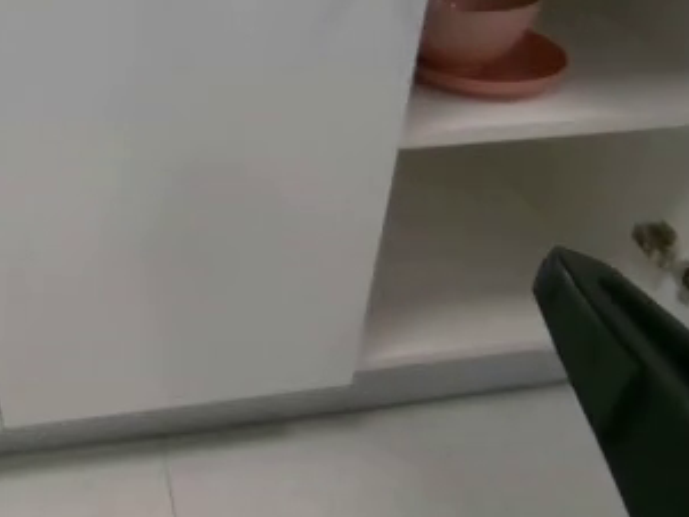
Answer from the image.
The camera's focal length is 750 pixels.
closer: the spot at pixel (127, 490) or the spot at pixel (111, 94): The spot at pixel (111, 94).
the spot at pixel (35, 506) camera depth: 76cm.
real distance the spot at pixel (35, 506) to the spot at pixel (111, 94): 47cm.
how much farther the spot at pixel (147, 204) is than the spot at pixel (113, 26): 9cm.
range offset the spot at pixel (660, 37) behind the spot at pixel (191, 113): 33cm.
the spot at pixel (660, 37) ↔ the spot at pixel (113, 26) distance: 64cm.
3D distance between the spot at pixel (127, 490) and the spot at pixel (191, 113): 45cm.
